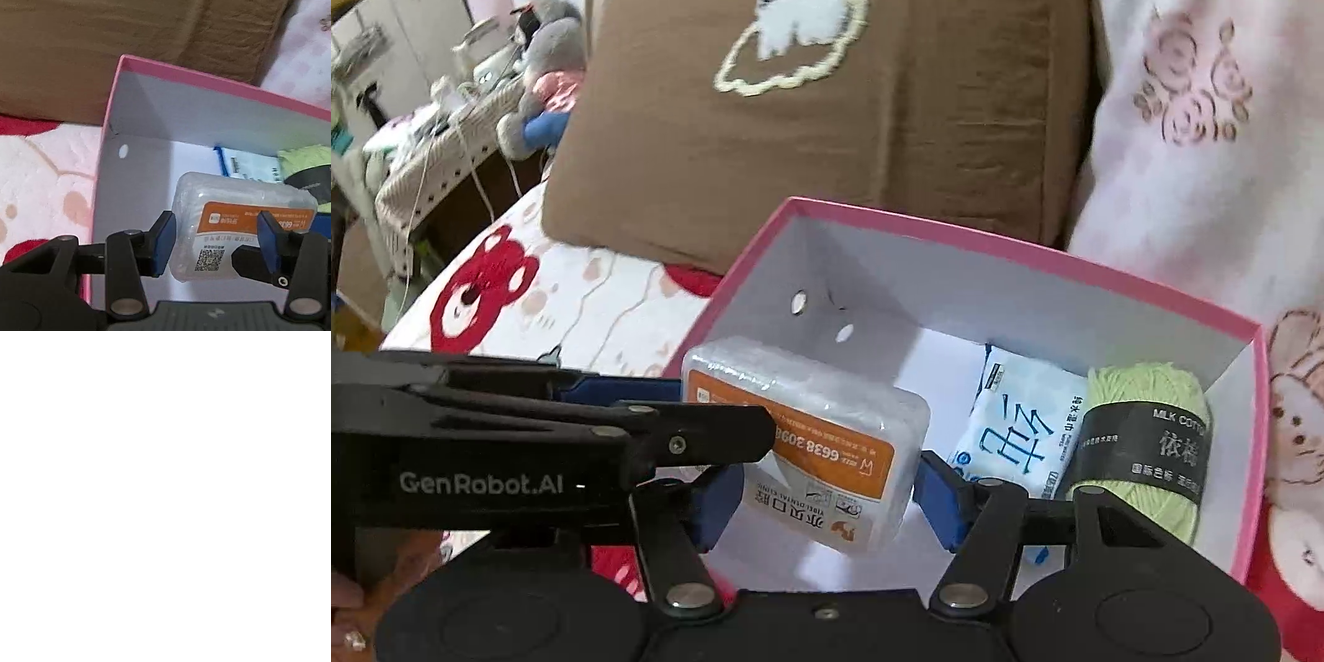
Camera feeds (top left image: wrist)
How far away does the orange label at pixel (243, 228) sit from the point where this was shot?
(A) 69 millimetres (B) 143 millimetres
B
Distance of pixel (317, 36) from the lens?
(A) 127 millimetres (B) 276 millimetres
B
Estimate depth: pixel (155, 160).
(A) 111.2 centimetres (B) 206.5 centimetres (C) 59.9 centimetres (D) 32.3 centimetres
D
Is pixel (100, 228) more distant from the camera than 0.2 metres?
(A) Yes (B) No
A
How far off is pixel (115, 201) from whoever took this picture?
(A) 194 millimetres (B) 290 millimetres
B
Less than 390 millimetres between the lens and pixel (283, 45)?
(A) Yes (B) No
A
